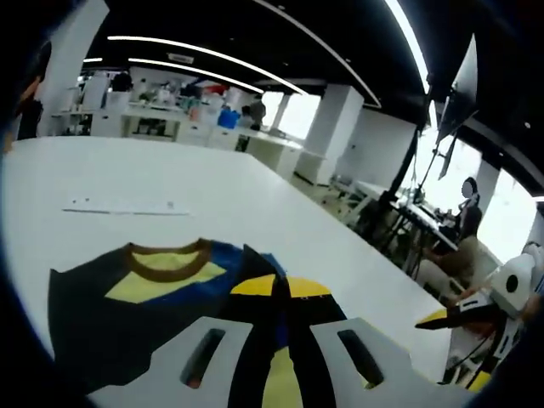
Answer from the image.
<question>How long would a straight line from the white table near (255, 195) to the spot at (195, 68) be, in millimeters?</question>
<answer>6094 millimeters</answer>
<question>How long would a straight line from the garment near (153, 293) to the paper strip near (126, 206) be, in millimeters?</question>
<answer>211 millimeters</answer>
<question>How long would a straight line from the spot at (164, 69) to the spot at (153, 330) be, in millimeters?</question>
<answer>6731 millimeters</answer>
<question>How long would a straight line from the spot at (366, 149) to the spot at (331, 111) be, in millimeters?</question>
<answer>1303 millimeters</answer>
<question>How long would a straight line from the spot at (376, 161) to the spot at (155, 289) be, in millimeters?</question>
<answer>4644 millimeters</answer>
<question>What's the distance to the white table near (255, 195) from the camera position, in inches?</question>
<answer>20.7 inches</answer>
